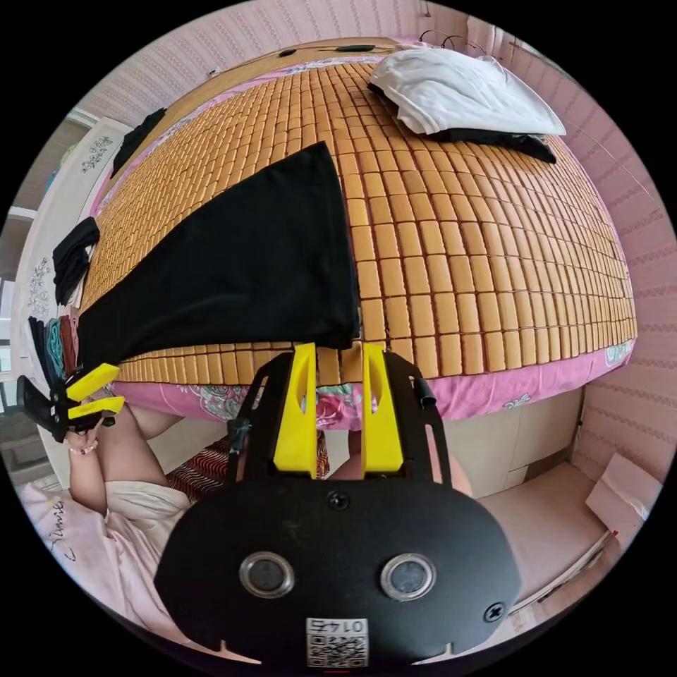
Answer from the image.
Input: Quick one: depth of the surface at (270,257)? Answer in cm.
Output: Approx. 17.5 cm
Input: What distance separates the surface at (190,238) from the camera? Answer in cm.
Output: Approx. 19.2 cm
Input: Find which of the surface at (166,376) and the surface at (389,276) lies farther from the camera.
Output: The surface at (166,376)
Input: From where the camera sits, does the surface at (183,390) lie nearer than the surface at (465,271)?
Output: No
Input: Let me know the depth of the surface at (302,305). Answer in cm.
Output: Approx. 17.0 cm
